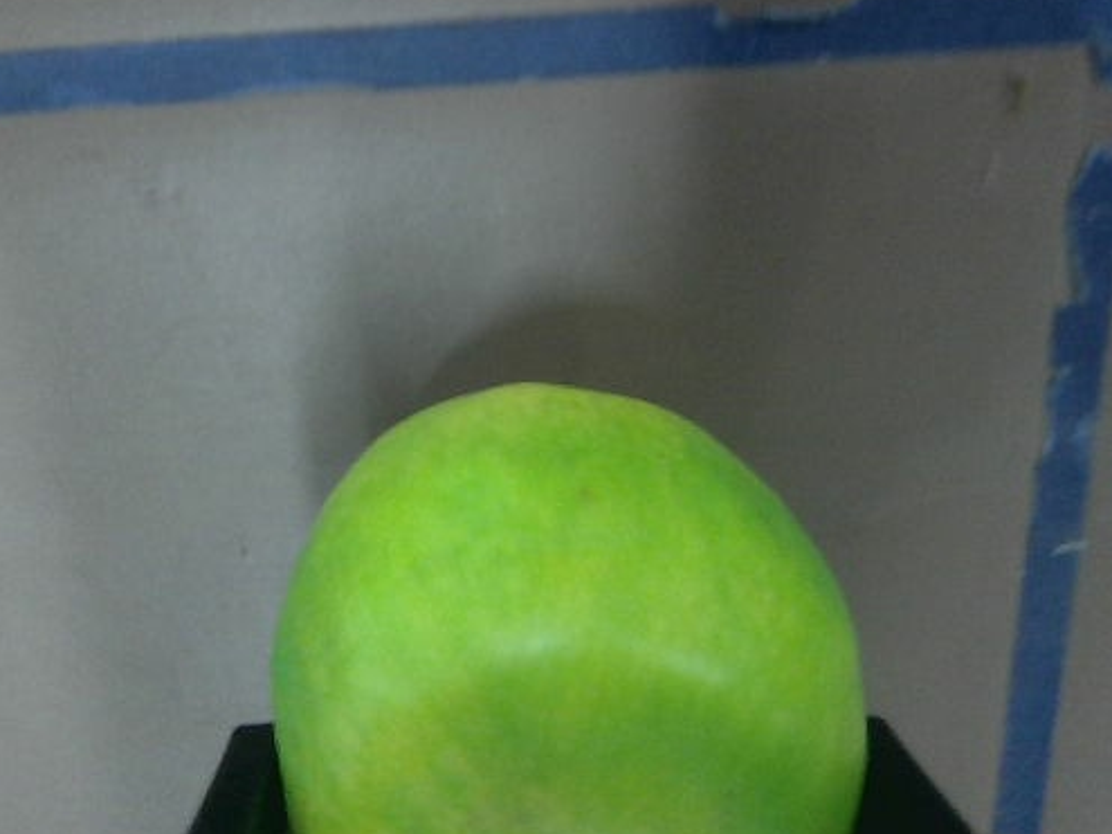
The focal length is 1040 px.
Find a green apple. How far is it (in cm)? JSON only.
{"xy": [569, 677], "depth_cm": 11.5}
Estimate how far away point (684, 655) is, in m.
0.115
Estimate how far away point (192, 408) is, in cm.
19.1
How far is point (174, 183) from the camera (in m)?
0.179
